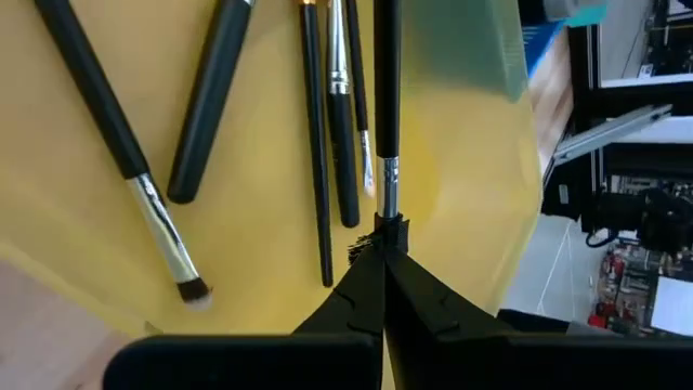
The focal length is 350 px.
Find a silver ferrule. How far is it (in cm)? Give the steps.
Position in the image: (143, 187)
Edge pixels: (137, 176), (188, 281)
Apparent size = sqrt((188 - 137)^2 + (281 - 176)^2) = 117 px
Actual size ≈ 4.0 cm
Depth = focal length * actual size / apparent size = 350 * 4.0 / 117 = 12.0 cm
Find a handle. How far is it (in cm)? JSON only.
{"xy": [224, 34], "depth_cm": 11.8}
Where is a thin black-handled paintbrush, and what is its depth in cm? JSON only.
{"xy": [82, 63], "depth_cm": 9.6}
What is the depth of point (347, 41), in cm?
16.6
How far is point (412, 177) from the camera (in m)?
0.232
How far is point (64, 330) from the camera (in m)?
0.107
